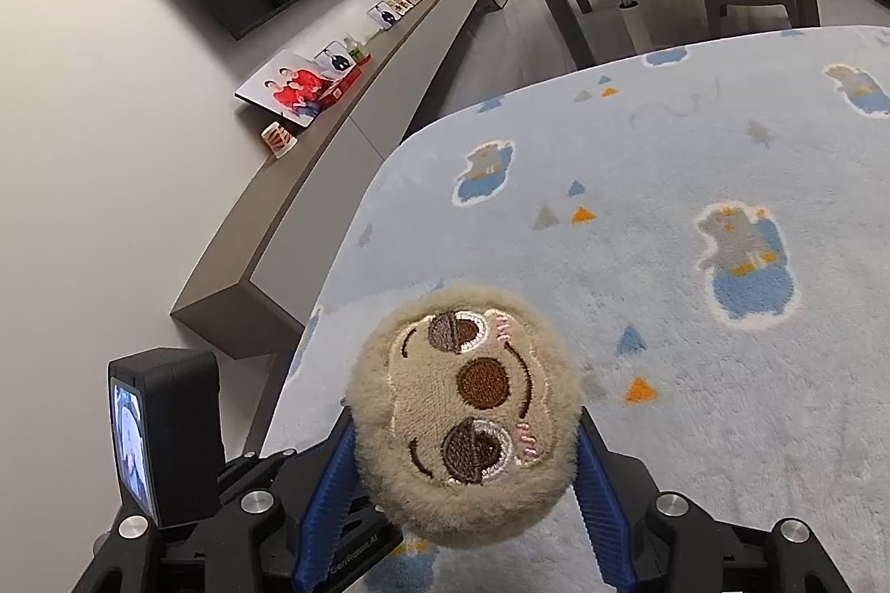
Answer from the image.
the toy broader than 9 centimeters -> No.
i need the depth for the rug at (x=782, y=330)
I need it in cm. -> 17.1
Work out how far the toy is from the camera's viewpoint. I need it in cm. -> 10.4
